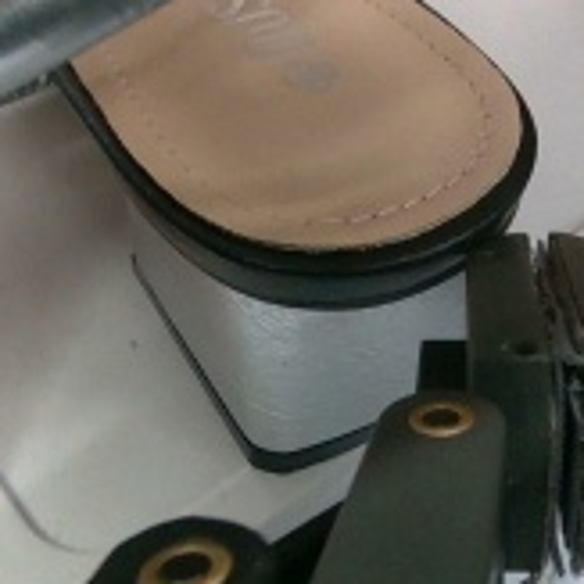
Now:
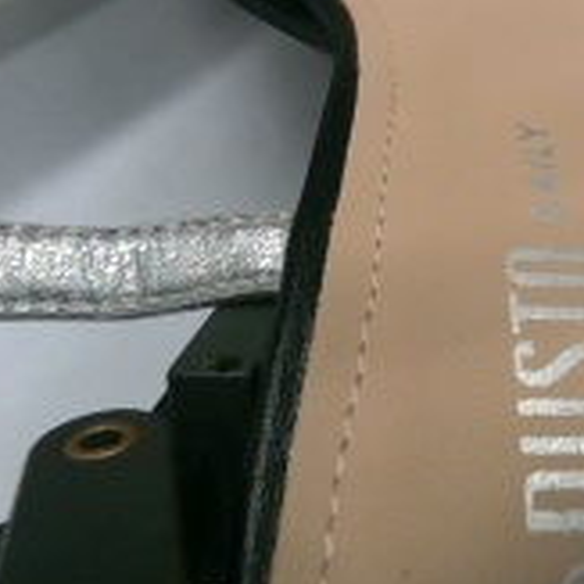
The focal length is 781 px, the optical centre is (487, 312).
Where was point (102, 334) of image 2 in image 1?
out of view
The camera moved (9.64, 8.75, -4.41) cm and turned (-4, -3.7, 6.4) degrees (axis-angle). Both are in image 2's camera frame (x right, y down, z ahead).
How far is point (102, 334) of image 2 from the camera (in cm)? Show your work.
In image 1: out of view, so can't triangulate
Depth ≈ 15.1 cm
